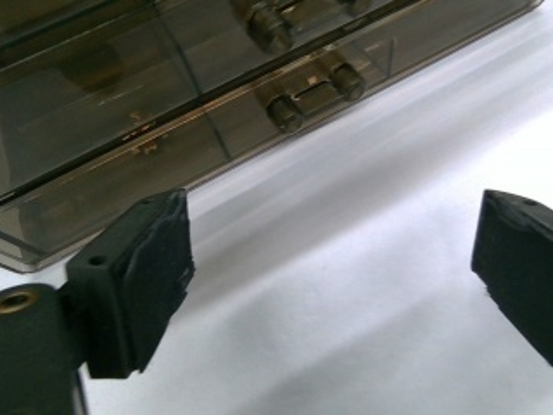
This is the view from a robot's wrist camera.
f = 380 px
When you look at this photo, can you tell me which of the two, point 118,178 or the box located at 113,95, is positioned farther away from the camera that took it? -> Measured from the camera, the farther of point 118,178 and the box located at 113,95 is point 118,178.
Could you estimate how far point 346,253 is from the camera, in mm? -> The range from the camera to point 346,253 is 122 mm.
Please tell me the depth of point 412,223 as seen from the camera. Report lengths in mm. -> The distance from the camera to point 412,223 is 123 mm.
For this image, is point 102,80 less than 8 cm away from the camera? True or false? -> False
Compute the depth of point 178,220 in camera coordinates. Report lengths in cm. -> From where the picture was taken, point 178,220 is about 9.2 cm away.
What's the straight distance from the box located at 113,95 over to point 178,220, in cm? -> The distance from the box located at 113,95 to point 178,220 is 3.8 cm.
